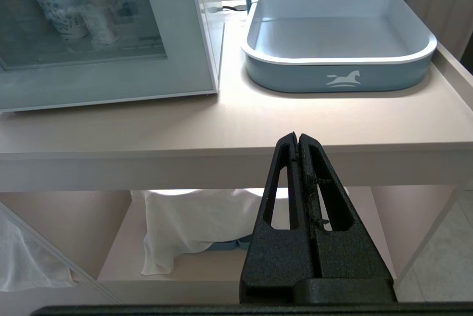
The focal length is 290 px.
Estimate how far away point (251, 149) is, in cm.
40.3
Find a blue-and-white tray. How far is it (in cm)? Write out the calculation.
Position in the image: (339, 74)
Endpoints: (241, 46), (436, 46)
Size in pixels = 436 - 241 = 195 px
Actual size ~ 32.4 cm
Depth = focal length * actual size / size in pixels = 290 * 32.4 / 195 = 48.2 cm
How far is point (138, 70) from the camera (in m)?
0.437
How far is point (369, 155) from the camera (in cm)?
40.8
